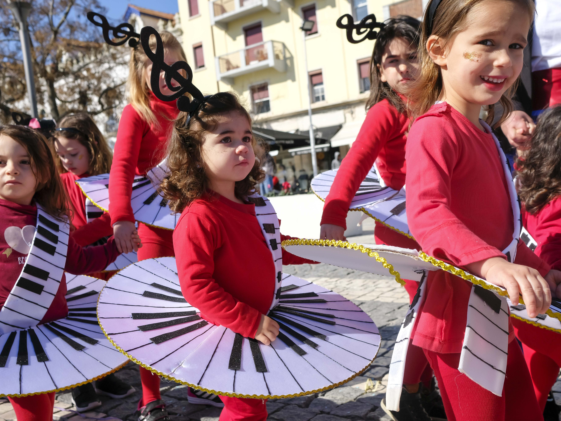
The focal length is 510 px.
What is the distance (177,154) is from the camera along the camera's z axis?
2.19 meters

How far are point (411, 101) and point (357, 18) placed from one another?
2225cm

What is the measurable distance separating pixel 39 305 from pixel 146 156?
1089mm

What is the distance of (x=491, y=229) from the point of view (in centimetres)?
159

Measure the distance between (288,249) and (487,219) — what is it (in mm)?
659

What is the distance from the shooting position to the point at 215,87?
27.6 m

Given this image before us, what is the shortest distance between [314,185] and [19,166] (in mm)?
1528

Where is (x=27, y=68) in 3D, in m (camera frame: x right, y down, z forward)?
(-4.08, -2.28, 8.29)

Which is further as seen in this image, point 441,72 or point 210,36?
point 210,36

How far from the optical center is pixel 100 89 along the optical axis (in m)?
17.3

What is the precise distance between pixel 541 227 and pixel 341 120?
836 inches

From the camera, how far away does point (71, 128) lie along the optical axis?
3883 millimetres

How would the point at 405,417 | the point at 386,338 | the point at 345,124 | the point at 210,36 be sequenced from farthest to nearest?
the point at 210,36 → the point at 345,124 → the point at 386,338 → the point at 405,417

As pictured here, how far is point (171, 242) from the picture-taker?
2.86 metres

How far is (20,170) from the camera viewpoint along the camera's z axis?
2.51m

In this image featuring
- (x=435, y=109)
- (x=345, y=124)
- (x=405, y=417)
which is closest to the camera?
(x=435, y=109)

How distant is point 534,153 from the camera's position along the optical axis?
94.6 inches

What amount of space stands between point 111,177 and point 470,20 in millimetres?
2030

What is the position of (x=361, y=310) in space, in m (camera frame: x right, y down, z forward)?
(0.34, 0.42, 2.11)

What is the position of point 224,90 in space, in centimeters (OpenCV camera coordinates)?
(-295, -629, 2668)

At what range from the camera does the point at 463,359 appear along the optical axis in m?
1.35

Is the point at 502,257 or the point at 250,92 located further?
the point at 250,92

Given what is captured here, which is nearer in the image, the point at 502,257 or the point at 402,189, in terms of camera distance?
the point at 502,257
